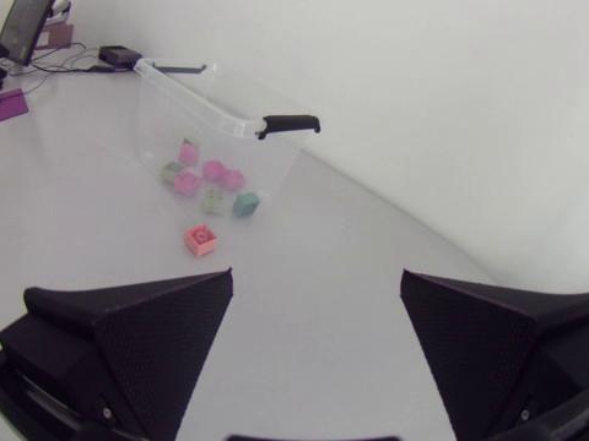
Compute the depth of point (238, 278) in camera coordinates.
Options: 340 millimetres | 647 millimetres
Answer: 340 millimetres
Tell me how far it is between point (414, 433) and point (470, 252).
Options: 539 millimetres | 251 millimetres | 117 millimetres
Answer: 539 millimetres
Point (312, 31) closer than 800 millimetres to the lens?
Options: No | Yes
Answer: Yes
